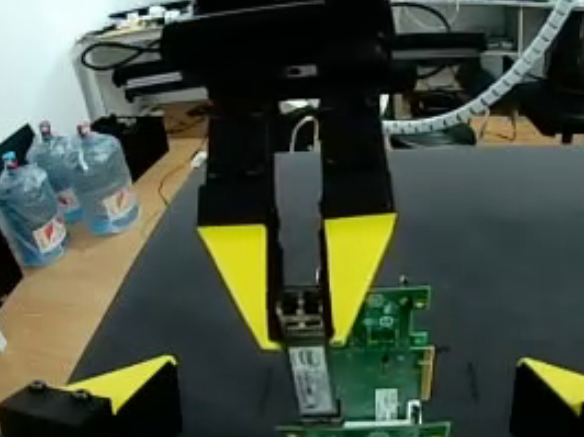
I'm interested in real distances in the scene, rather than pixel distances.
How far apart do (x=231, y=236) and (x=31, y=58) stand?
8.483 ft

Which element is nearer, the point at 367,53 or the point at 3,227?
the point at 367,53

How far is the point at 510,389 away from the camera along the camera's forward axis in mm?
312

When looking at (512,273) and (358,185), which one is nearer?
(358,185)

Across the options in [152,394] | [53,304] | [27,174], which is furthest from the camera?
[27,174]

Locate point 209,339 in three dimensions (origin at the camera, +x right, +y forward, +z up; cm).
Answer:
(-7.6, 40.6, -10.9)

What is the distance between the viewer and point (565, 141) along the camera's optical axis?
162.1 cm

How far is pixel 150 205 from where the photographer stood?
7.112 feet

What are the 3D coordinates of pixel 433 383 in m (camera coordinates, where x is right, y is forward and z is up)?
(0.108, 0.334, -0.130)

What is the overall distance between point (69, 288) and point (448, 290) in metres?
1.656

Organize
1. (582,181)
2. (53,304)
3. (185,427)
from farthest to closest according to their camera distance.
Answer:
(53,304) > (582,181) > (185,427)

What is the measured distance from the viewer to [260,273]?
0.154 meters

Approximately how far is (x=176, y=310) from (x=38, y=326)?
1402 millimetres

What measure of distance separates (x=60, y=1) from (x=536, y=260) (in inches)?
110.17

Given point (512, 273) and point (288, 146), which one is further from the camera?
point (288, 146)

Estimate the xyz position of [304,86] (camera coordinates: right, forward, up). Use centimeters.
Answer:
(0.4, 15.5, 4.5)

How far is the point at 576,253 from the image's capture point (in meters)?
0.422

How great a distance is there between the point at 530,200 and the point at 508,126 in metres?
2.137

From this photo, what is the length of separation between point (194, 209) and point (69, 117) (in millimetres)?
2381

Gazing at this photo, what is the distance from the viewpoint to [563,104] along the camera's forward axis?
1527mm

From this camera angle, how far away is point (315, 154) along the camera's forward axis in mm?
681

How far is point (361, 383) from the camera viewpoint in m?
0.259

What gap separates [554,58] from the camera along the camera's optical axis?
1.505 metres
